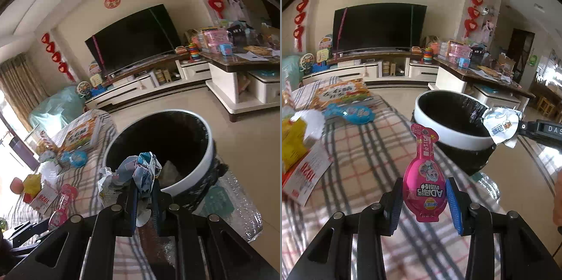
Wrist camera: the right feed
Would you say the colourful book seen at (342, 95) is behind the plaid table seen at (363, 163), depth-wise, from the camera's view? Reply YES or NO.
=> YES
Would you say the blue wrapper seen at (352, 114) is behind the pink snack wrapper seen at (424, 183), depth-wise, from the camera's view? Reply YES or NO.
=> YES
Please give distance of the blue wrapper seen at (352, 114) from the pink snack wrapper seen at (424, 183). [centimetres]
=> 19.4 cm
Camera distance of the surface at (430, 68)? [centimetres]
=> 151.6 cm
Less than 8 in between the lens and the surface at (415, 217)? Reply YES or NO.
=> YES
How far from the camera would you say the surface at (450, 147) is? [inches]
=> 8.7 in
